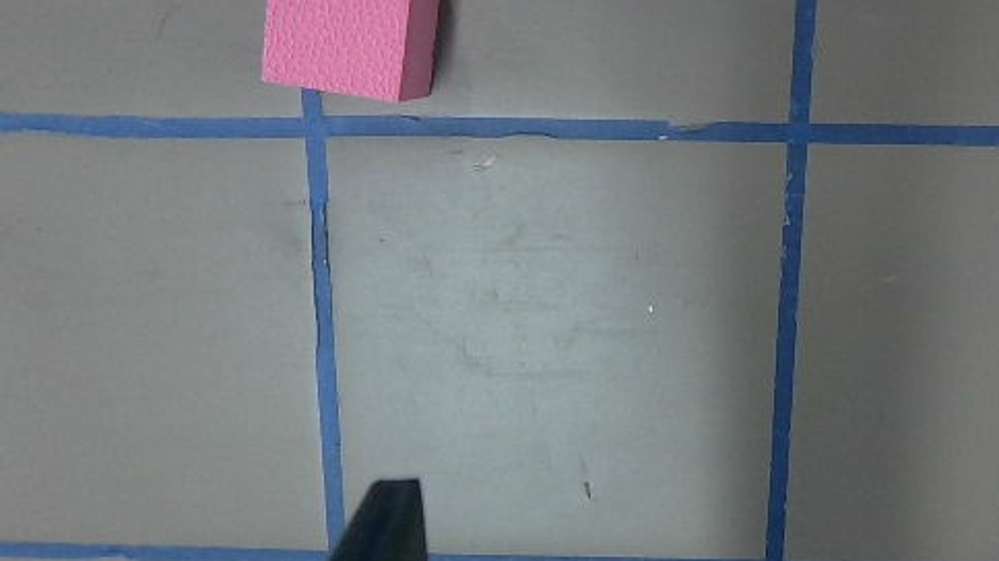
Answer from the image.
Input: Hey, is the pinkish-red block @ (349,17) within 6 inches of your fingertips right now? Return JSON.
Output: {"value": false}
